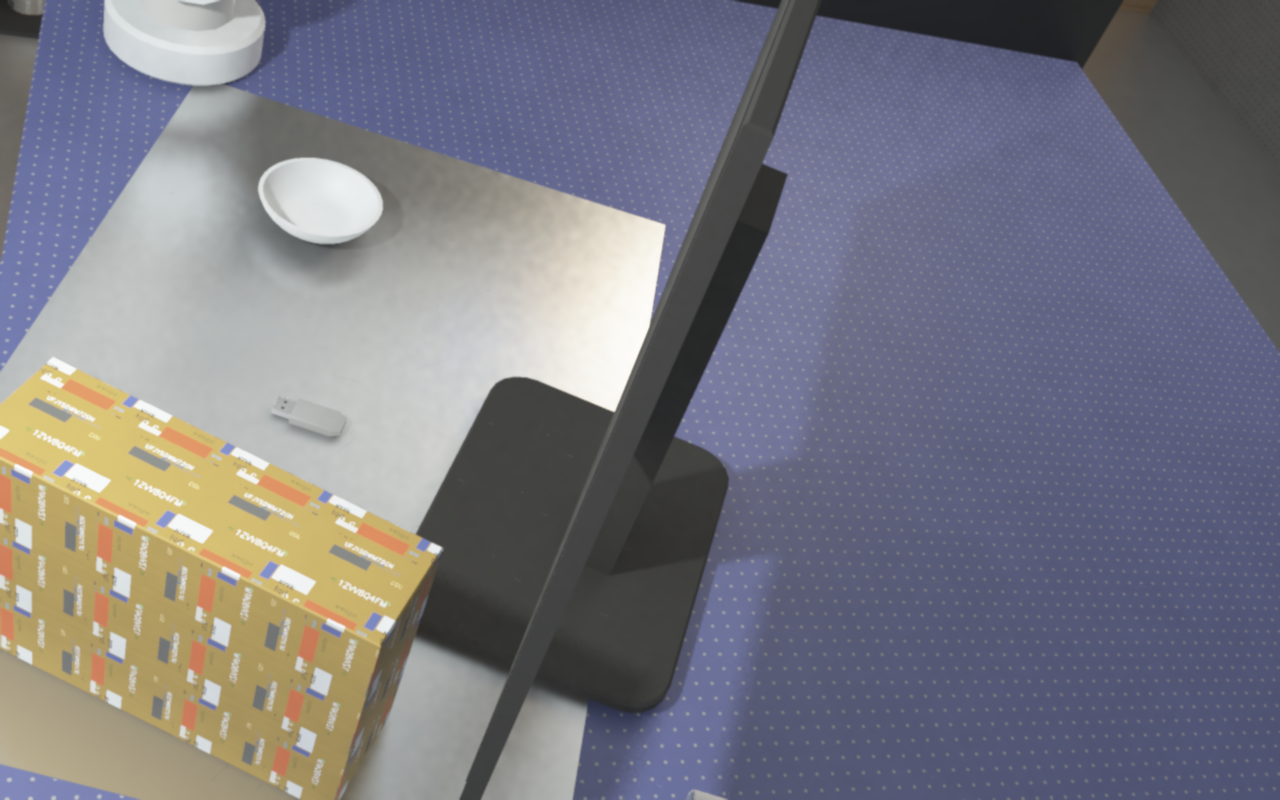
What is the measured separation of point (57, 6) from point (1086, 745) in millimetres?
924

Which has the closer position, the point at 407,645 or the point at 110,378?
the point at 407,645

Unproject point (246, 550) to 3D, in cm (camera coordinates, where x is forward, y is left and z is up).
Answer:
(60.0, 17.0, -6.5)

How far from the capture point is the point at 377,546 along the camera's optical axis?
0.623 metres

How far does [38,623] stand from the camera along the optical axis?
668mm

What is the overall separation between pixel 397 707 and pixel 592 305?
1.232 ft

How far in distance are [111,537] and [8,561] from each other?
0.248 ft

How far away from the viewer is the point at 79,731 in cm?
67.9

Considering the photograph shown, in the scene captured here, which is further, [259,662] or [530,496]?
[530,496]

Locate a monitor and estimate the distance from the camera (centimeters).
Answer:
(556, 446), 89.4 centimeters

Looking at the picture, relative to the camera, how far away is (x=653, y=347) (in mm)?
385

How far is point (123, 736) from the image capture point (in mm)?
683

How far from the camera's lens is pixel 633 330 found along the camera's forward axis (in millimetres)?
1013

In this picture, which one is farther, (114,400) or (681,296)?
(114,400)

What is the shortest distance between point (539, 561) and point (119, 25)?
0.538m

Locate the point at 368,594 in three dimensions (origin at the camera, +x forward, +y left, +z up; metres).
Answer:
(0.604, 0.118, -0.085)

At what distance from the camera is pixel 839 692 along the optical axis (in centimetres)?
83.8

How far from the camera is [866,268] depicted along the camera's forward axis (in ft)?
3.803
